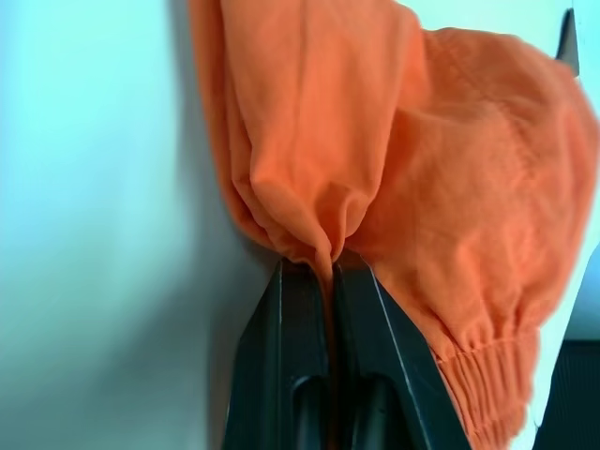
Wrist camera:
(1) At which pixel can you see the orange cloth, and how far away, in metres?
Solution: (412, 178), 0.09 m
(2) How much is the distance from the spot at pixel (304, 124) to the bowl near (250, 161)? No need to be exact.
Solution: not in view
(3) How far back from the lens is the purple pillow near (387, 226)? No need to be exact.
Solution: not in frame
